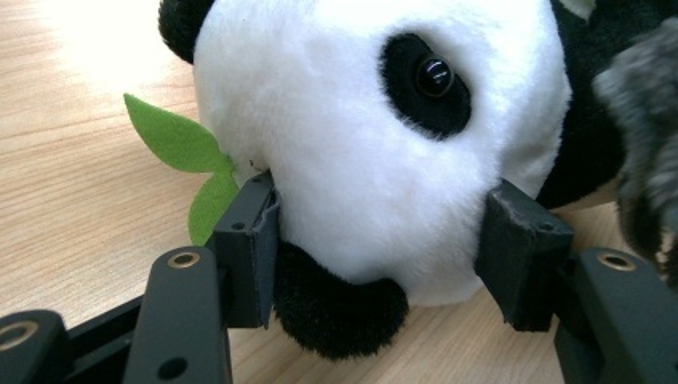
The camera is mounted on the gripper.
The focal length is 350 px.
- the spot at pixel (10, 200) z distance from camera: 0.13m
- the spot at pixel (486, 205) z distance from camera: 0.08m
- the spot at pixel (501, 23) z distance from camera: 0.08m
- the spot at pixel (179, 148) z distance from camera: 0.11m
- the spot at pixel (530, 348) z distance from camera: 0.16m
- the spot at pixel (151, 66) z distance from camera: 0.18m
